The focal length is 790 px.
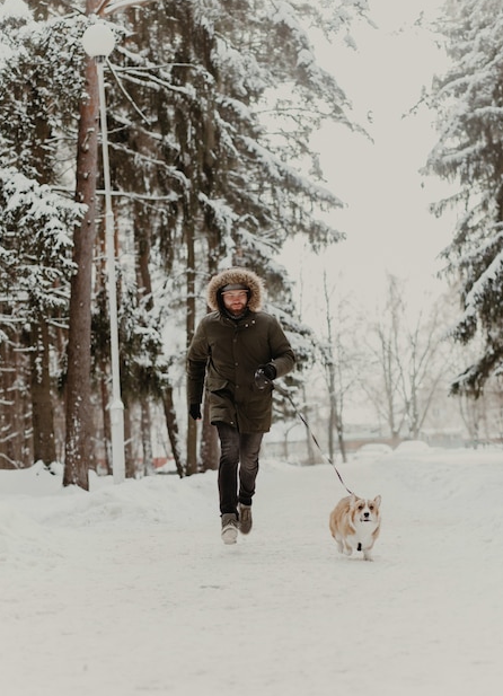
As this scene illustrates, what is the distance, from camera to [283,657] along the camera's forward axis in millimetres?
3229

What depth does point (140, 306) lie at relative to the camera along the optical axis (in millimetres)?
17013

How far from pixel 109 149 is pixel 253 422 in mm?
10359

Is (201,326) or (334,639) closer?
(334,639)

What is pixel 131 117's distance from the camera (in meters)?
15.6

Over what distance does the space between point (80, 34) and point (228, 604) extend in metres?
9.85

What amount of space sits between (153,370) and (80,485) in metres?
3.54

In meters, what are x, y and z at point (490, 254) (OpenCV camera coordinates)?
(4.61, -1.81, 15.27)

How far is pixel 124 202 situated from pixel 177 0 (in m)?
4.10

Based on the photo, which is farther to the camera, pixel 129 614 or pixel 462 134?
pixel 462 134

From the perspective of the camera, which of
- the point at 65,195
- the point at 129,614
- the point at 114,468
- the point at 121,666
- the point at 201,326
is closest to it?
the point at 121,666

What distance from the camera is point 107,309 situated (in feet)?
47.4

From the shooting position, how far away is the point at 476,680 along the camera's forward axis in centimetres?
283

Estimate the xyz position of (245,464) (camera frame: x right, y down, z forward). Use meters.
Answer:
(-0.05, 0.94, 6.39)

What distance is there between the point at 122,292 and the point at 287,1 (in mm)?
5988

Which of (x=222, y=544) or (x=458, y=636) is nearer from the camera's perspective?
(x=458, y=636)

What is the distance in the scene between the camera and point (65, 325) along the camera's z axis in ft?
53.1

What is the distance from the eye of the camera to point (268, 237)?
65.9ft

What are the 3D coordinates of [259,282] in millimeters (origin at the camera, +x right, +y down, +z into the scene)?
(68, -527, 6363)

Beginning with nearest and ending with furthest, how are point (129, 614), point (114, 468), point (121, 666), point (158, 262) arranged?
point (121, 666) → point (129, 614) → point (114, 468) → point (158, 262)

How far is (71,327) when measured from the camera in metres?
12.4

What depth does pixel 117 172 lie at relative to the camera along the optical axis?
15.4 meters

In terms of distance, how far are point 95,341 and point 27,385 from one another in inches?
401
